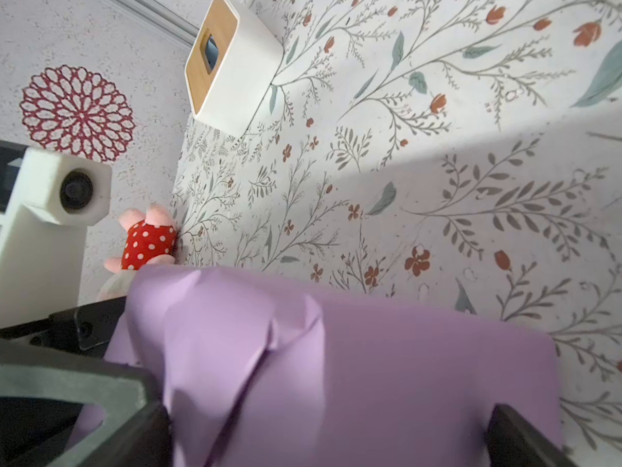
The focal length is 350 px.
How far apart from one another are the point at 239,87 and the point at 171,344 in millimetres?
367

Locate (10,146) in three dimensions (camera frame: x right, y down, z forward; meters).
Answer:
(-0.137, -0.037, 0.165)

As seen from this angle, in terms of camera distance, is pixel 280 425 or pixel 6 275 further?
pixel 6 275

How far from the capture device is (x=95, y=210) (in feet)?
0.59

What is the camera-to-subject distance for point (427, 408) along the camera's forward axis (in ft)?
0.29

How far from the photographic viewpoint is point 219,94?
1.347 ft

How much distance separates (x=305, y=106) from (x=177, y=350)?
289 mm

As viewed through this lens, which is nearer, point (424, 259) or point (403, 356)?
point (403, 356)

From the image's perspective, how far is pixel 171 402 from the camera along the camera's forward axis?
0.314 feet

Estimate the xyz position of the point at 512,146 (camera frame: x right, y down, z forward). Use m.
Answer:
(0.104, -0.042, 0.171)

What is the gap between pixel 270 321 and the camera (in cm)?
8.5

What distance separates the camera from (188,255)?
20.46 inches

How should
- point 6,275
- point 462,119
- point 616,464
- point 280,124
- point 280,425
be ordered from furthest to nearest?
1. point 280,124
2. point 462,119
3. point 6,275
4. point 616,464
5. point 280,425

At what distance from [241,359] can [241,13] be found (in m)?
0.42

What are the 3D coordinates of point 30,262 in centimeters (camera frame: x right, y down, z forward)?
(-13.0, 1.2, 16.9)

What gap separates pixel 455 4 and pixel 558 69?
0.304 ft

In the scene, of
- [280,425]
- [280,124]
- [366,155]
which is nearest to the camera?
[280,425]

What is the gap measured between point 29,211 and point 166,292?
101 millimetres

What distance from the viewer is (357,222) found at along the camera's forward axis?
0.821 feet

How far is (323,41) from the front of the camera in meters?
0.35

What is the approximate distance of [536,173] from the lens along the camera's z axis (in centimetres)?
15.9

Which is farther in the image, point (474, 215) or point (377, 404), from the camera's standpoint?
point (474, 215)
